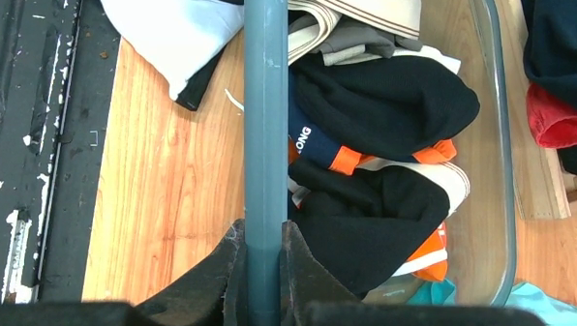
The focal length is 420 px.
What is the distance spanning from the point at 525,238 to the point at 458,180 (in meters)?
0.219

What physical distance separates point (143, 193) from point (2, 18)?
182 mm

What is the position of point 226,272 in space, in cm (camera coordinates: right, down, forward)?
(-1.4, 2.5, 9.5)

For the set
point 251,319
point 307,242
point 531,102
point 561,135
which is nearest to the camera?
point 251,319

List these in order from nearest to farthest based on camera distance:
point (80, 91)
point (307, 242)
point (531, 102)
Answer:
point (307, 242) < point (80, 91) < point (531, 102)

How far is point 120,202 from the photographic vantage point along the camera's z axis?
0.351 metres

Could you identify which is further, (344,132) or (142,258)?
(142,258)

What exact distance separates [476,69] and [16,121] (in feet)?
1.373

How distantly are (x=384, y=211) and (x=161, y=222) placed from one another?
0.625 ft

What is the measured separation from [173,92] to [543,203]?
0.410 m

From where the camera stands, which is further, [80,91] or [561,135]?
[561,135]

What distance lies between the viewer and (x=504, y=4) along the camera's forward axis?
46.8 cm

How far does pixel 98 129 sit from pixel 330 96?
200mm

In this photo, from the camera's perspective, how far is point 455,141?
1.450ft

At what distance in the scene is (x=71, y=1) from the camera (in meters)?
0.359

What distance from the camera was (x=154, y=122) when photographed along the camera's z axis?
369 millimetres

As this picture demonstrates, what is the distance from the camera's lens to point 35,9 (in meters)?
0.348

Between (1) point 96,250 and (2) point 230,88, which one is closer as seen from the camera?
(1) point 96,250

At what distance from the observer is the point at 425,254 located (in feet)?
1.201

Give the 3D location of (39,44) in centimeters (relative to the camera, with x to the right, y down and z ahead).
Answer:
(-20.8, -9.9, 34.6)

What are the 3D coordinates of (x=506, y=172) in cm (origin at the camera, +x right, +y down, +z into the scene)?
(20.2, 0.9, 38.6)

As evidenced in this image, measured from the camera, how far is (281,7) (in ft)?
0.359

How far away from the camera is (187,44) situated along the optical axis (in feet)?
1.196
